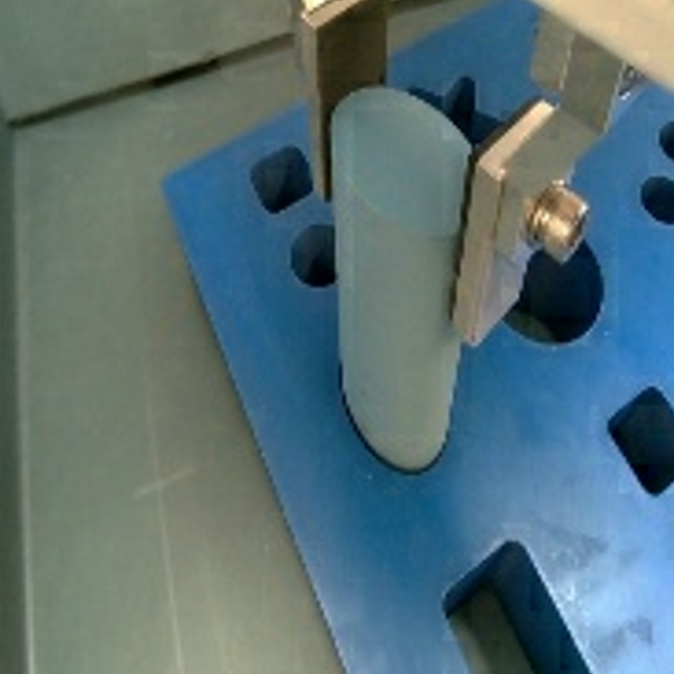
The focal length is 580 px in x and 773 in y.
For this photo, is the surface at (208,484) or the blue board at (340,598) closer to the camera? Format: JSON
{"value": "blue board at (340,598)"}
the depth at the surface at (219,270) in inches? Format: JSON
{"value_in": 8.7}
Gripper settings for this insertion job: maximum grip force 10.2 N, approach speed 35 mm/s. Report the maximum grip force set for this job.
10.2 N
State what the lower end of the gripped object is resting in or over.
Its lower end is at a hole in the blue board.
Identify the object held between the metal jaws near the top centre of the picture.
It is a smooth, pale blue-green peg with a rounded outline.
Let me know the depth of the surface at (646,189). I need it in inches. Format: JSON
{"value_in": 9.0}
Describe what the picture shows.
A gripper with two metal jaws holds a pale, rounded peg at a hole in a blue board that has several other holes of different shapes, on a grey-green surface.
